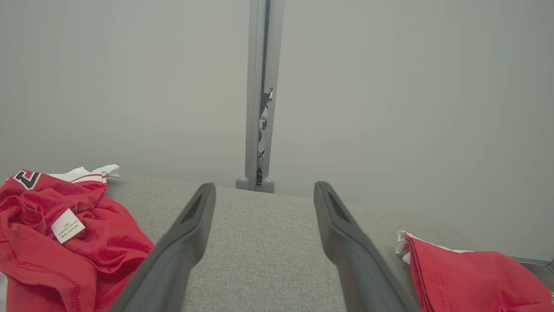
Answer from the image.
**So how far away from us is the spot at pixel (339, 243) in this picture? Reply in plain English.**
Roughly 8.1 cm.

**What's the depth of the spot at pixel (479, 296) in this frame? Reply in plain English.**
Somewhere near 23.5 cm.

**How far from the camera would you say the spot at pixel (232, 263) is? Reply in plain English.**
26.4 cm from the camera.

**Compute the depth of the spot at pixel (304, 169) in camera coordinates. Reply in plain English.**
I'd estimate 67.8 cm.

